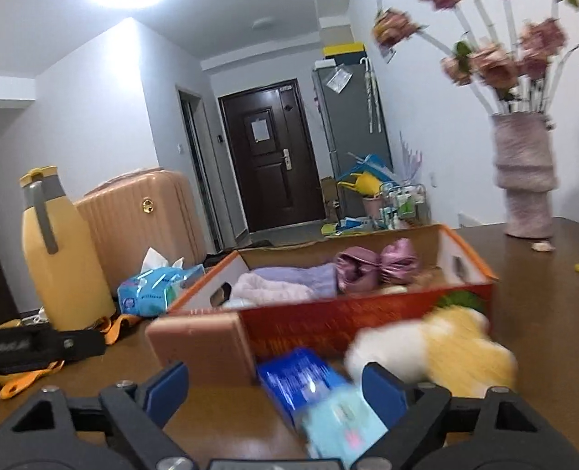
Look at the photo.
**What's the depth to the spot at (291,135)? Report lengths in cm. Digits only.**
486

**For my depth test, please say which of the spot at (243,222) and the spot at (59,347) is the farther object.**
spot at (243,222)

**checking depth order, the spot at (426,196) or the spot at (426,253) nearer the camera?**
spot at (426,253)

